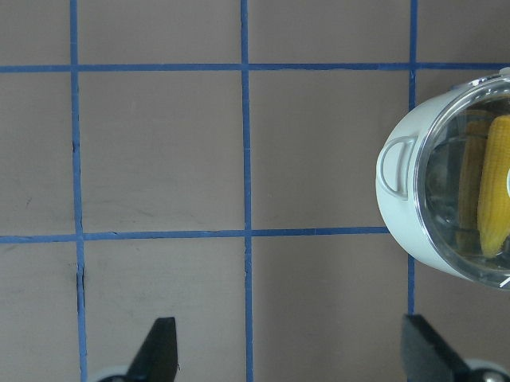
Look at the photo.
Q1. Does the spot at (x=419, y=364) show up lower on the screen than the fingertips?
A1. Yep

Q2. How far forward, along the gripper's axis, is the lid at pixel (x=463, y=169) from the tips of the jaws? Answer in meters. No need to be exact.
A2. Approx. 0.35 m

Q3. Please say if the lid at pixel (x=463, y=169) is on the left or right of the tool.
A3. Right

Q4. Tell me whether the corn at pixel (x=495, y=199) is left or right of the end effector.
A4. Right

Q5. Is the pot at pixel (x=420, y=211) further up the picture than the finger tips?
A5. Yep

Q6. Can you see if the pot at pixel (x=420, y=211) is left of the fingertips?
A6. Nope

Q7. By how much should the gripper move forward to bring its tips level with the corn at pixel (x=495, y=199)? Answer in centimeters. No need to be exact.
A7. Approx. 30 cm

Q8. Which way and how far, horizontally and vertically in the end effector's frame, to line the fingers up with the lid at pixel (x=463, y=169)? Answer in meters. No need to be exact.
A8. Right 0.27 m, up 0.05 m

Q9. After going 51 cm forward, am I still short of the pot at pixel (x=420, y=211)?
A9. Nope

